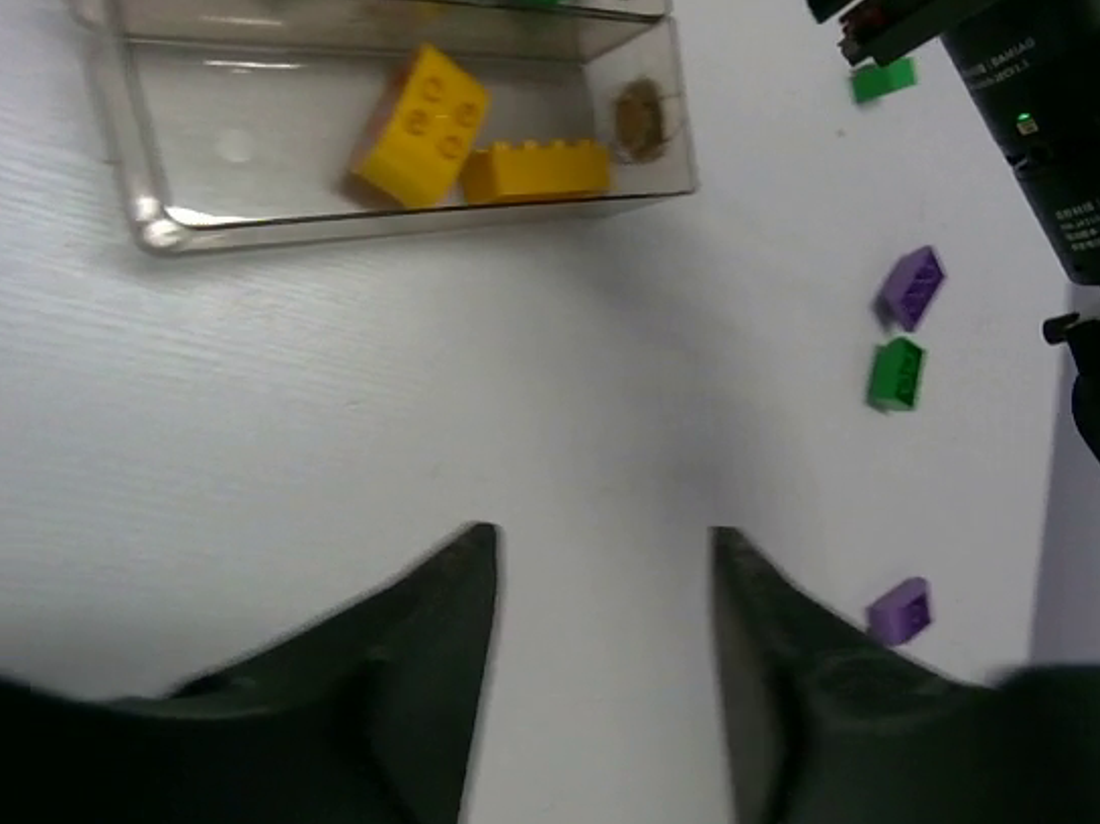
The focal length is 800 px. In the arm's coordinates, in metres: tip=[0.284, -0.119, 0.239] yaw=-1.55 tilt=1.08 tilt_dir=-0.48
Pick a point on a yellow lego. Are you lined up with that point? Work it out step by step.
Yellow lego: at (505, 173)
Spot straight below the gripper: (246, 493)
Offset right in the picture ≈ 0.095 m
Offset up in the picture ≈ 0.139 m
Picture right, in the arm's axes = (cos(yaw), sin(yaw)) = (cos(-1.55), sin(-1.55)) = (0.021, -1.000)
Picture up, in the arm's axes = (-sin(yaw), cos(yaw)) = (1.000, 0.021)
Move = offset right × picture right + offset up × picture up = 0.095 × (0.021, -1.000) + 0.139 × (1.000, 0.021) = (0.141, -0.092) m
New position = tip + move = (0.284, -0.119) + (0.141, -0.092) = (0.425, -0.211) m
Distance to move = √(0.141² + (-0.092)²) = 0.168 m
Lined up (within 0.02 m)? 0.168 ≥ 0.02, so no
